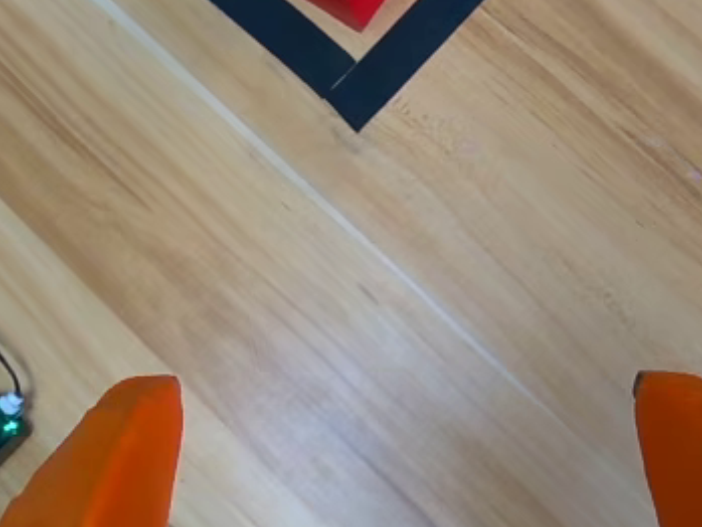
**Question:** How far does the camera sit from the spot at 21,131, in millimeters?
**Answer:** 341 millimeters

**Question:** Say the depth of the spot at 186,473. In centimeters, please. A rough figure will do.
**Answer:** 31 centimeters

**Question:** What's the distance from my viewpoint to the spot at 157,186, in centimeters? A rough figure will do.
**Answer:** 33 centimeters

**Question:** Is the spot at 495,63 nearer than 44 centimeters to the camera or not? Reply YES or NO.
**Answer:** YES

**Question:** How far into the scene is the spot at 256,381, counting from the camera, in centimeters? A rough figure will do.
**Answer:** 31 centimeters

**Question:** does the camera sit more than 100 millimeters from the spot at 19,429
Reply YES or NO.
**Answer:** YES

